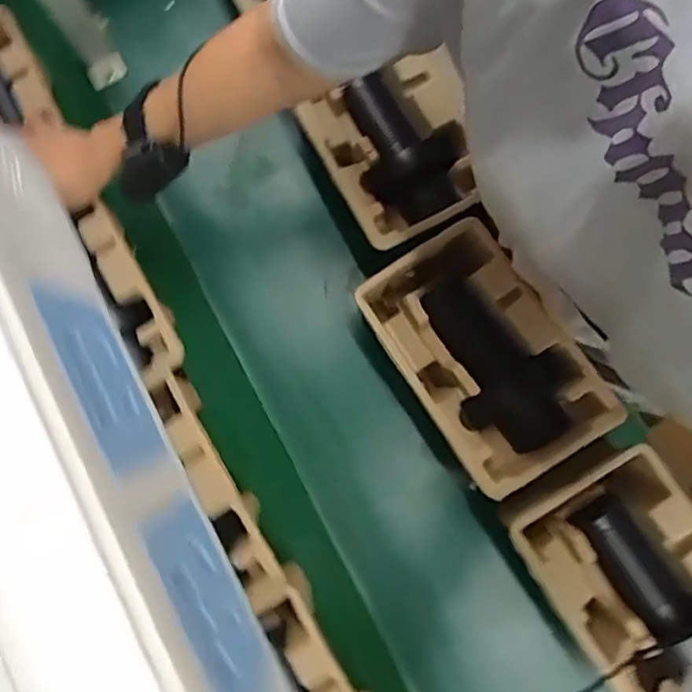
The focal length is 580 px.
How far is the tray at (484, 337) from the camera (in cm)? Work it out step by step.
Endpoints: (418, 246), (562, 462)
True span ~ 25.4 cm
Apparent span = sqrt((562 - 418)**2 + (462 - 246)**2) = 260 px
Depth = focal length * true span / apparent span = 580 * 25.4 / 260 = 56.7 cm
